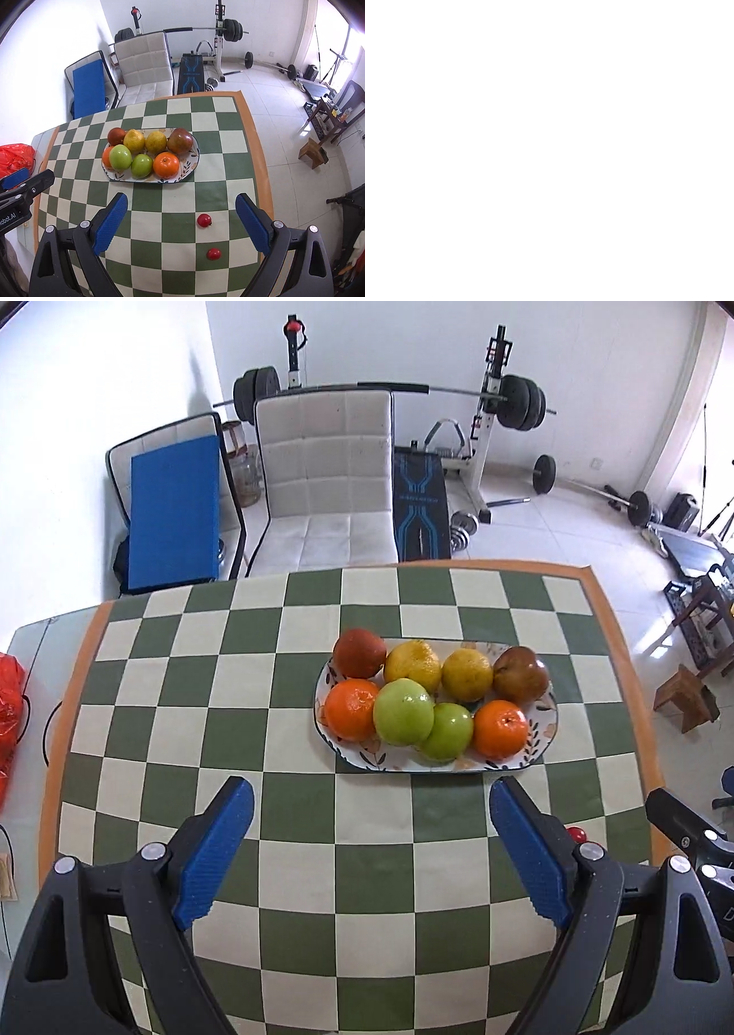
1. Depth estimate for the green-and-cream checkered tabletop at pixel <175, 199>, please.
0.333 meters.
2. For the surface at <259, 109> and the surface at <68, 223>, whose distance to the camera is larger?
The surface at <259, 109>.
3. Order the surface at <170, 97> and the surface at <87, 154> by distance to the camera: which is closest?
The surface at <87, 154>.
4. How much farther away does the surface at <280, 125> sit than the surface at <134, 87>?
0.217 meters.
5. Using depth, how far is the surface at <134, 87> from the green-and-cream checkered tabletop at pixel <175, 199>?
1.050 meters.
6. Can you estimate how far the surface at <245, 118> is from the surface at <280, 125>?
1.230 meters.
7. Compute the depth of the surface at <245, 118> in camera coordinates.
0.433 meters.
